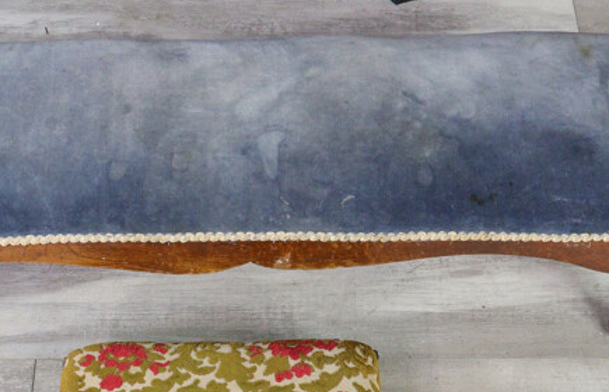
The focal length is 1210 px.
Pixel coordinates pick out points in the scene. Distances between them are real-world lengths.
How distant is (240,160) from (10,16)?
0.84 m

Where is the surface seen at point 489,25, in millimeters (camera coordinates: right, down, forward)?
(339, -313, 2265)

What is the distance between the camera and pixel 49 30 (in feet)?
7.33

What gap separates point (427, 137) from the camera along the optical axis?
5.38ft

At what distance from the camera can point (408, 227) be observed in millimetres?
1587

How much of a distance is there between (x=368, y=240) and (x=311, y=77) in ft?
0.85

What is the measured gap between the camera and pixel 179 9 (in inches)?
89.6

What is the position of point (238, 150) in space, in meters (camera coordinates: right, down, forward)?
(-0.09, -0.06, 1.62)

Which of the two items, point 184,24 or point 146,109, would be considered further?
point 184,24

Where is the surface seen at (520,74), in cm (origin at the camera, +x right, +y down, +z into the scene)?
(30, -17, 171)

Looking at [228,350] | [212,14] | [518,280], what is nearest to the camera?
[228,350]

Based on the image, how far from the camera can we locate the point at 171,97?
5.49ft

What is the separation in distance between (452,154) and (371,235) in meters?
0.16

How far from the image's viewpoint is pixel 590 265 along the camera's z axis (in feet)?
5.50

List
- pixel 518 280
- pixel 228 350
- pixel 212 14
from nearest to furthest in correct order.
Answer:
pixel 228 350 → pixel 518 280 → pixel 212 14

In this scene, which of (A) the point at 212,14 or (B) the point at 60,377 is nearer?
(B) the point at 60,377

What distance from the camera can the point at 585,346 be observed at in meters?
1.85

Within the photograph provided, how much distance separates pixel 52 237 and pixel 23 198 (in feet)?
0.21

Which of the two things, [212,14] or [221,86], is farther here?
[212,14]

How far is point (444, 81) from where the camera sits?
1700 millimetres

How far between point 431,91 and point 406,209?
19 centimetres

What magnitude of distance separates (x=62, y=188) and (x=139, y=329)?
1.14 feet

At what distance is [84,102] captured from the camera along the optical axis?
1660 millimetres
